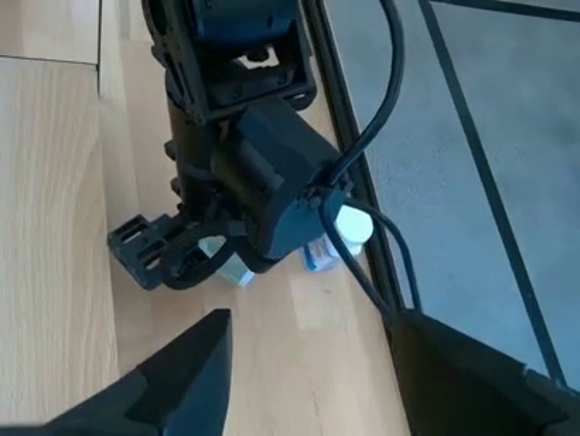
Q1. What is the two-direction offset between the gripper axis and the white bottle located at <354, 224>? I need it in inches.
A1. Move 3 in right and 3 in down.

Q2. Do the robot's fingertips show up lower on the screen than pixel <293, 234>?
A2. Yes.

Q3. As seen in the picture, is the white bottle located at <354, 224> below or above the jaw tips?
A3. The white bottle located at <354, 224> appears above the jaw tips in the picture.

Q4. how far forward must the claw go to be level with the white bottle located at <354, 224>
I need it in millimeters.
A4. Estimated 313 mm.

